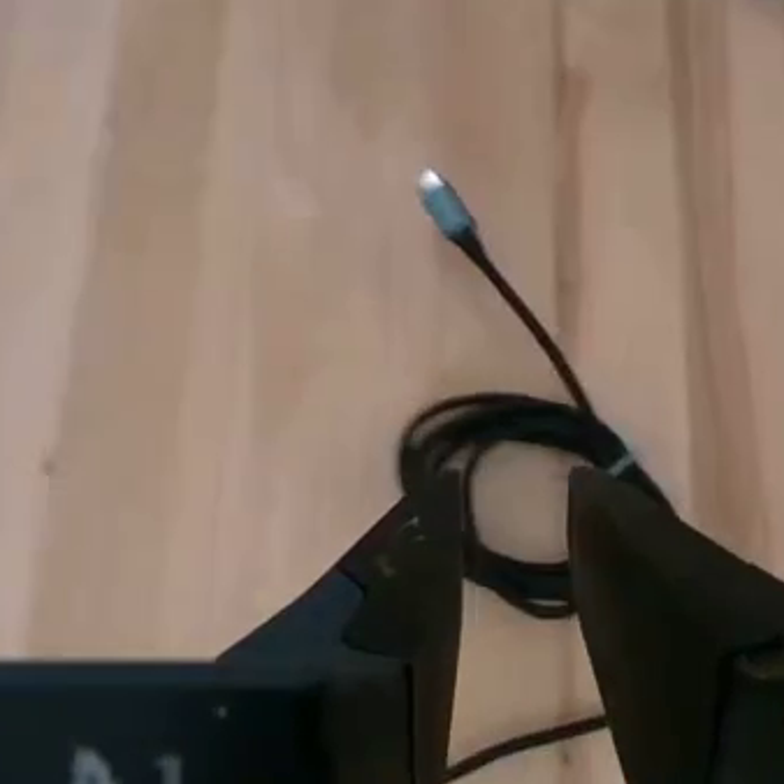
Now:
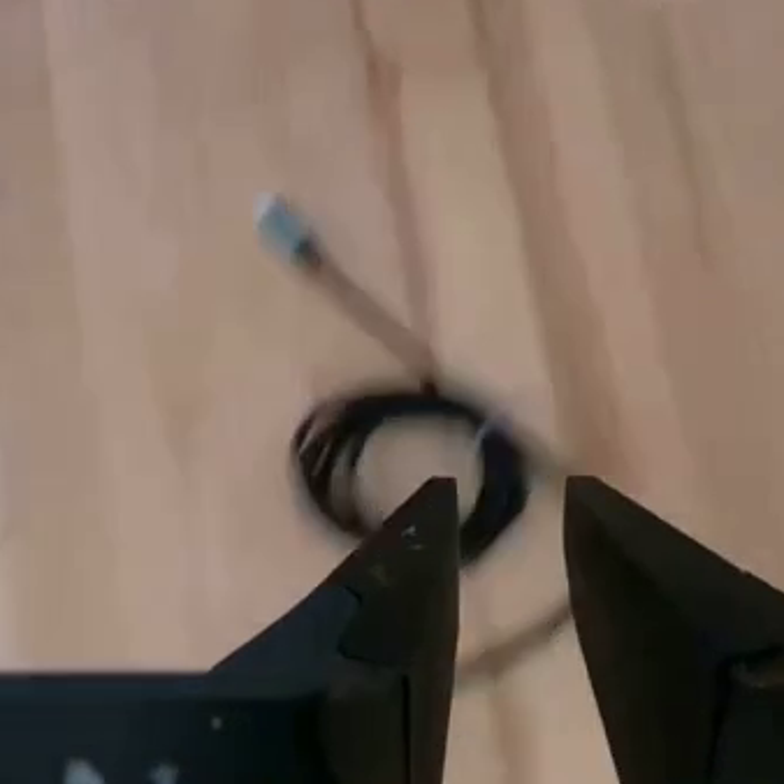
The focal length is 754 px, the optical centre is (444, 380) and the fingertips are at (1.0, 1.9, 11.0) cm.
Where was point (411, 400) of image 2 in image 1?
[538, 423]
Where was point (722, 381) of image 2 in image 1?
out of view
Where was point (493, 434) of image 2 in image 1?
[618, 480]
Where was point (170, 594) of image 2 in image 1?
[219, 578]
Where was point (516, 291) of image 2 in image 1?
[668, 334]
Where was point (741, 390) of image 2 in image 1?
out of view
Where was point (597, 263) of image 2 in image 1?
[760, 324]
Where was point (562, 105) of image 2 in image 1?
[749, 154]
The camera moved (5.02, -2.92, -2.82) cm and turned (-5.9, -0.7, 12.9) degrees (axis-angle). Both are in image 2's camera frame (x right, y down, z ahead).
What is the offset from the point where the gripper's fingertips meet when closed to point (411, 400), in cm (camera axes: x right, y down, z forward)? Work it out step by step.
Same point in image 1: (538, 423)
Lens distortion: small
Corrected for the turn = (538, 423) rotated by (5.9, 0.7, -12.9) degrees = (546, 323)
Disparity in x = 546 - 411 = 135 px
Pixels from centre = 546 - 444 = 102 px
Depth = (focal length × move right - pixels from centre × move ahead) / disparity = (754 × 5.02 - 102 × (-2.82)) / 135 = (3785.08 - (-287.64)) / 135 = 4072.72 / 135 = 30.2 cm
Right of the camera = (x - centre x) × depth / focal length = (411 - 444) × 30.2 / 754 = -1.3 cm
Down from the camera = (y - centre y) × depth / focal length = (400 - 380) × 30.2 / 754 = 0.8 cm
From the fingertips = (right, down, depth) - fingertips = (-1.3, 0.8, 30.2) - (1.0, 1.9, 11.0) = (-2.3, -1.1, 19.2) cm
Would closing now pinch that exact spot? no
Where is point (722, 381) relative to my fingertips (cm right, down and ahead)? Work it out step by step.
Same point in image 1: out of view, so can't triangulate
Estimated depth ≈ 29.4 cm
Right of the camera = (x - centre x) × depth / focal length = (722 - 444) × 29.4 / 754 = 10.8 cm
Down from the camera = (y - centre y) × depth / focal length = (381 - 380) × 29.4 / 754 = 0.0 cm
From the fingertips = (right, down, depth) - fingertips = (10.8, 0.0, 29.4) - (1.0, 1.9, 11.0) = (9.8, -1.9, 18.4) cm
Would closing now pinch that exact spot? no
